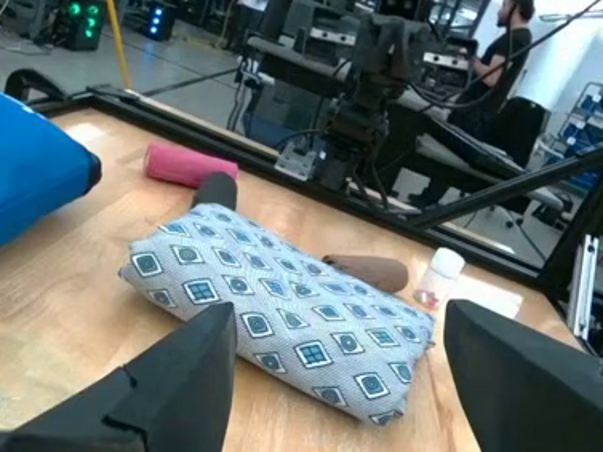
Is the surface at (13,403) located more distant from the camera compared to the surface at (559,82)? Answer yes or no.
Answer:
No
Looking at this photo, would you say the surface at (207,5) is nearer to the camera than the surface at (107,149)? Answer yes or no.
Answer:
No
what is distance of the surface at (263,77) to the camera
Report lengths in cm. Leave out the unit.
Answer:
121.8
What depth does the camera see the surface at (576,406) at? Report lengths in cm. Leave out the unit.
Answer:
6.6
